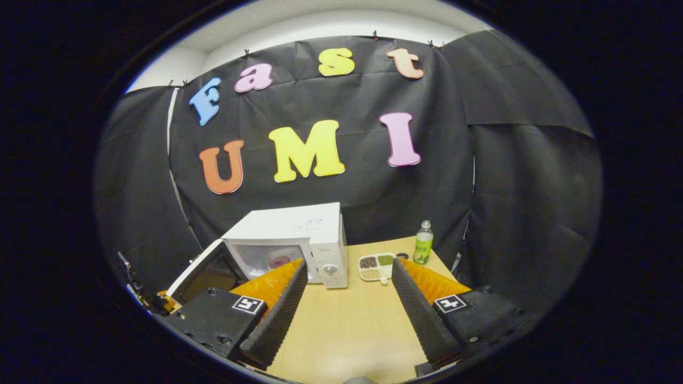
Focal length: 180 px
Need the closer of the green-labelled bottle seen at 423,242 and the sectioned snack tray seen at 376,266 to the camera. the green-labelled bottle
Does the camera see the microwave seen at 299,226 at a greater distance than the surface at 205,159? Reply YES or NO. NO
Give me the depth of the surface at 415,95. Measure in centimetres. about 65.1 centimetres
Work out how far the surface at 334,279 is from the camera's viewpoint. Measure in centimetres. about 49.0 centimetres
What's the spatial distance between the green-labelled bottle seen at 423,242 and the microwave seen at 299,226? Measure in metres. about 0.429 metres
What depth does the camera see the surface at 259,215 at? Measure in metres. about 0.671 metres
